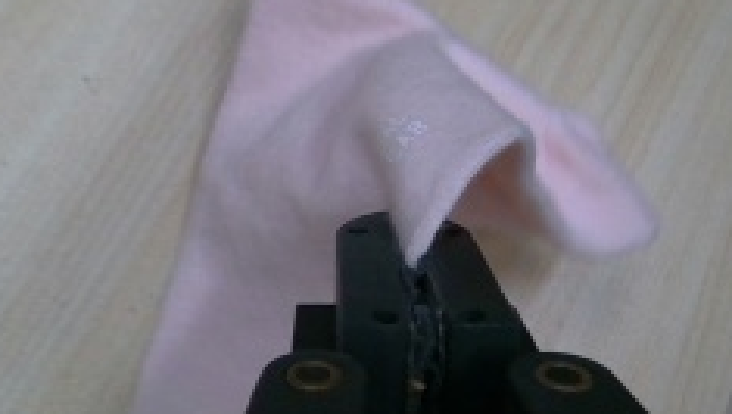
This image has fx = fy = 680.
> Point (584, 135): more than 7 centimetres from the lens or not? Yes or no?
yes
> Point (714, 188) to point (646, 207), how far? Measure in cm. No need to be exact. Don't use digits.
three centimetres
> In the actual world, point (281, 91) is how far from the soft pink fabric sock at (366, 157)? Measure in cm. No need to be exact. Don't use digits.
three centimetres
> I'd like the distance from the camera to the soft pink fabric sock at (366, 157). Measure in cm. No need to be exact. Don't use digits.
twelve centimetres
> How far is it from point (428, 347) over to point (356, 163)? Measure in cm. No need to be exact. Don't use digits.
five centimetres
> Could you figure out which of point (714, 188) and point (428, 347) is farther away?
point (714, 188)
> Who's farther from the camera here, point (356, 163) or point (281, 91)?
point (281, 91)
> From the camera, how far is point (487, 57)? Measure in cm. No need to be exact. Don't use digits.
fifteen centimetres
